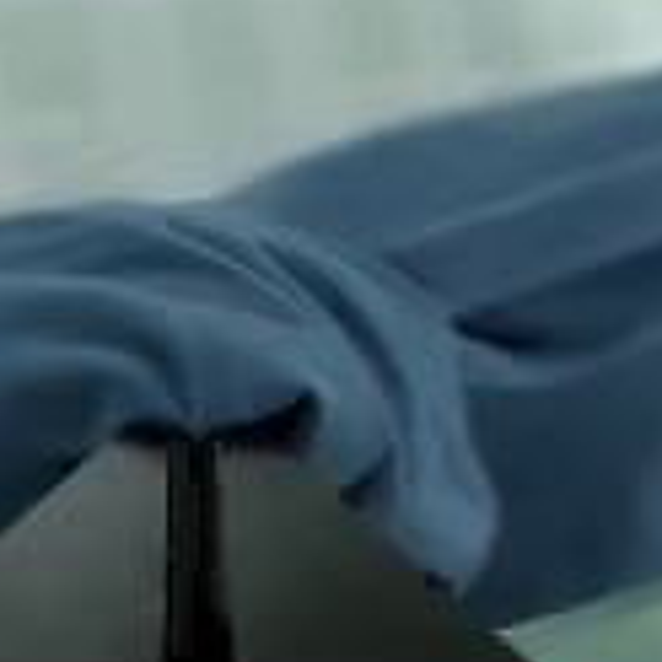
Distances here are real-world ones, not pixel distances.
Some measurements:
1. I want to know how far the spot at pixel (2, 174) is from the spot at pixel (320, 104).
149 millimetres
2. I'm trying to figure out if the spot at pixel (594, 56) or the spot at pixel (2, 174) is closer to the camera. Which?
The spot at pixel (2, 174)
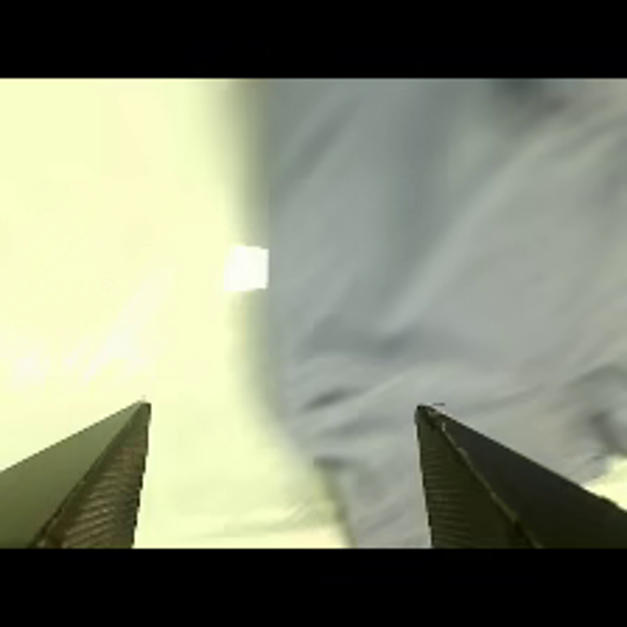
3. I want to know how far the spot at pixel (452, 314) is from the spot at pixel (314, 454).
92 millimetres
